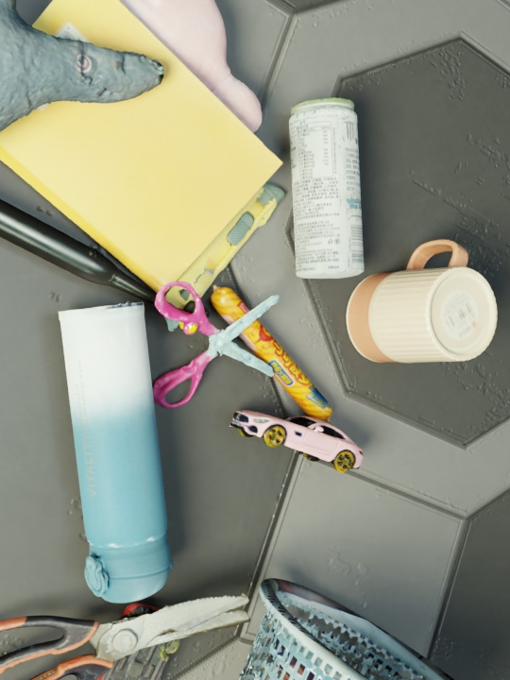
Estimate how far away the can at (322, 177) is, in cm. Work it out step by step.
Opposite edges: (322, 99), (329, 279)
Real size across the view ≈ 15.4 cm
Size in the image = √((329 − 322)² + (279 − 99)²) = 180 px
Focal length ≈ 870 px
Distance from the camera = focal length × real size ÷ size in the image = 870 × 15.4 ÷ 180 = 74.4 cm
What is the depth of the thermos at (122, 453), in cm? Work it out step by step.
Opposite edges: (101, 306), (132, 602)
Real size across the view ≈ 22.2 cm
Size in the image = √((132 − 101)² + (602 − 306)²) = 298 px
Distance from the camera = focal length × real size ÷ size in the image = 870 × 22.2 ÷ 298 = 64.8 cm
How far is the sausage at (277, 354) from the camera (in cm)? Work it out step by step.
Opposite edges: (214, 288), (328, 420)
Real size across the view ≈ 14.7 cm
Size in the image = √((328 − 214)² + (420 − 288)²) = 174 px
Distance from the camera = focal length × real size ÷ size in the image = 870 × 14.7 ÷ 174 = 73.5 cm
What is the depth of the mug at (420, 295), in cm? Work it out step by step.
Opposite edges: (347, 304), (497, 304)
Real size across the view ≈ 13.1 cm
Size in the image = 497 − 347 = 150 px
Distance from the camera = focal length × real size ÷ size in the image = 870 × 13.1 ÷ 150 = 76.0 cm
